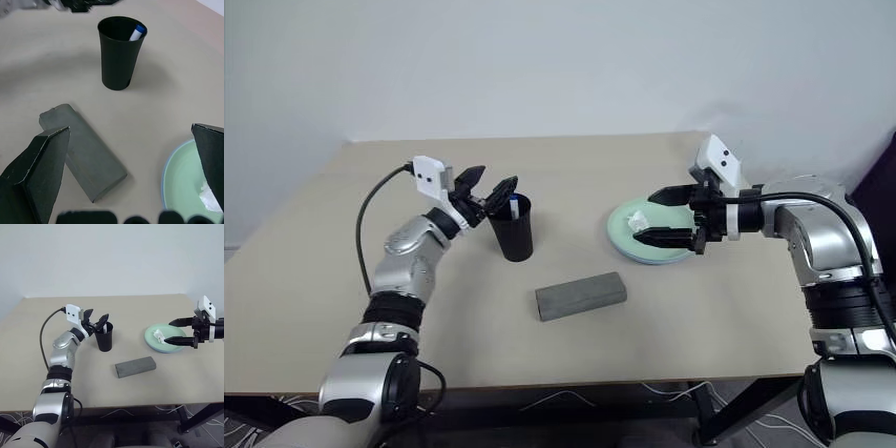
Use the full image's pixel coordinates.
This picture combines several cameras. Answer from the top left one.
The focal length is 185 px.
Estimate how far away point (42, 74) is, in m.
0.38
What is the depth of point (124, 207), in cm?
23.8
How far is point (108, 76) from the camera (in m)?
0.35
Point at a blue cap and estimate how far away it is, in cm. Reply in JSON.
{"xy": [139, 29], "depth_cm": 30.9}
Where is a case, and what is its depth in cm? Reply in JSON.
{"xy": [81, 158], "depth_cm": 25.2}
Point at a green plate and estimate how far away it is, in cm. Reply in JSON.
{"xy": [180, 179], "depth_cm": 25.7}
